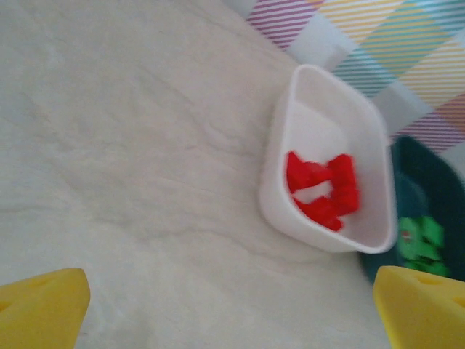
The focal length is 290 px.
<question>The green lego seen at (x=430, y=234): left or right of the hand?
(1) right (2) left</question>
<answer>(1)</answer>
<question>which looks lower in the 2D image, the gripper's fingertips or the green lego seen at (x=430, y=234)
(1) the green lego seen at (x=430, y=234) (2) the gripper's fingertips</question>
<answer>(2)</answer>
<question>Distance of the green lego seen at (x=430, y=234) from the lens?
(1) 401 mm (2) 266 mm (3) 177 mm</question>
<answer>(1)</answer>
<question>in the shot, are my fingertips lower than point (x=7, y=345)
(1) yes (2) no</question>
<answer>(2)</answer>
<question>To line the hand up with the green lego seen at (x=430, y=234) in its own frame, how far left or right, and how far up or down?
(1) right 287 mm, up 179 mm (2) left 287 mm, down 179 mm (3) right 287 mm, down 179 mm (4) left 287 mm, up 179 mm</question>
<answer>(3)</answer>
